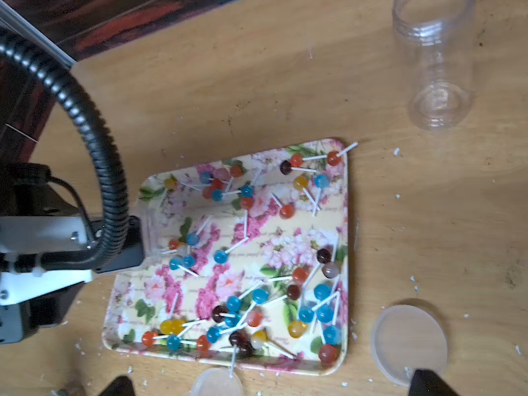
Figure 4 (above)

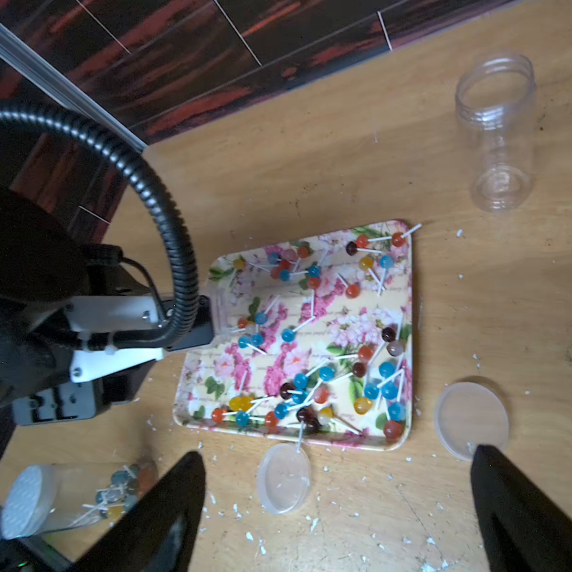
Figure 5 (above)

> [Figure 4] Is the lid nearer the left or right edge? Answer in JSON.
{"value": "right"}
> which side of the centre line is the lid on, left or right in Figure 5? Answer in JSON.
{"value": "right"}
